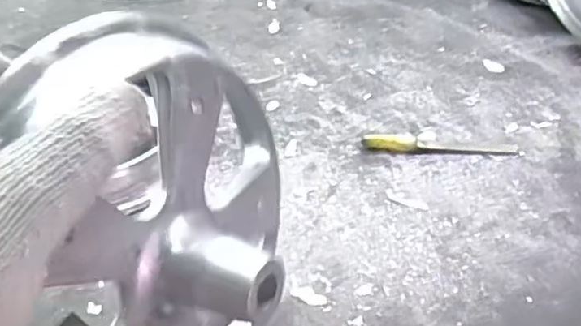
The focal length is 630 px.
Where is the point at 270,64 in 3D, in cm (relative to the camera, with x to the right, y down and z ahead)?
(-1.9, -9.5, 60.2)

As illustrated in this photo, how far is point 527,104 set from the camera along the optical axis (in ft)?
1.873

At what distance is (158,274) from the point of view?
27.0cm

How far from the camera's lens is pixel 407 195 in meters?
0.487

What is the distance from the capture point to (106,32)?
26.0 cm

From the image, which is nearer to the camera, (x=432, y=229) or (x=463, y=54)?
(x=432, y=229)

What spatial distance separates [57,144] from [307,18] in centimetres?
50.0

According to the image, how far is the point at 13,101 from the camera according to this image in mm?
224

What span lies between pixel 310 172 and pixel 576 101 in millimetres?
256

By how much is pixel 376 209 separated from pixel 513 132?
153 millimetres

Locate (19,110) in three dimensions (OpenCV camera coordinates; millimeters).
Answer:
(-98, -19, 223)

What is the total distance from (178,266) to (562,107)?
425 millimetres

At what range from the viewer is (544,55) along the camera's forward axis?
0.621 metres

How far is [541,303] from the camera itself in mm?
424

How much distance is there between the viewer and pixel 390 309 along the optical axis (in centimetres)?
41.5

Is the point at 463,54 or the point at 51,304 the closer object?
the point at 51,304

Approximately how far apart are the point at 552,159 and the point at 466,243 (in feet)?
0.406

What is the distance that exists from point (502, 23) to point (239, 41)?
10.84 inches

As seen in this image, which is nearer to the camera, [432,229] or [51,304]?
[51,304]

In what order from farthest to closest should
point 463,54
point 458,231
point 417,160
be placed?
point 463,54 → point 417,160 → point 458,231

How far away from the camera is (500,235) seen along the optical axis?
46.3 centimetres

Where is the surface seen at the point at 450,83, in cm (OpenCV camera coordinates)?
(14.7, -7.3, 59.0)

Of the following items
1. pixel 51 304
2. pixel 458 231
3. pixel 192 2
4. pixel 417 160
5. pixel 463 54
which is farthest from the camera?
pixel 192 2
